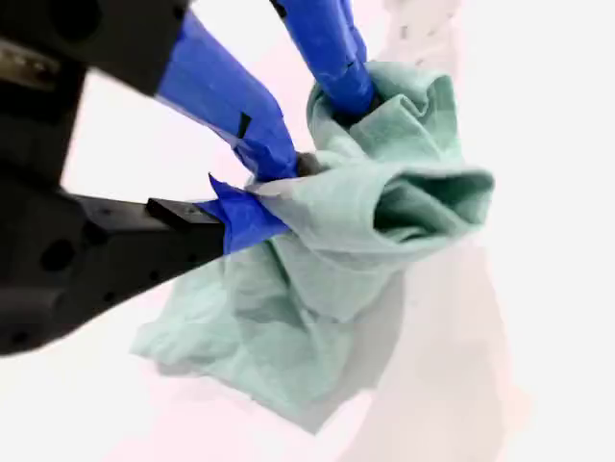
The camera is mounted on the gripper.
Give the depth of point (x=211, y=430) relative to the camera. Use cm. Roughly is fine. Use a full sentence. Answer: Point (x=211, y=430) appears at a camera distance of 20 cm.
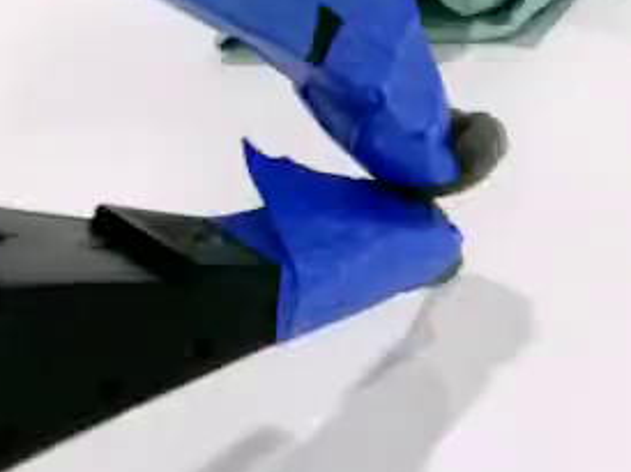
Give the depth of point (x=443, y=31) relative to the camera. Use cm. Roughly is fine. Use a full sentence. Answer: Point (x=443, y=31) appears at a camera distance of 17 cm.
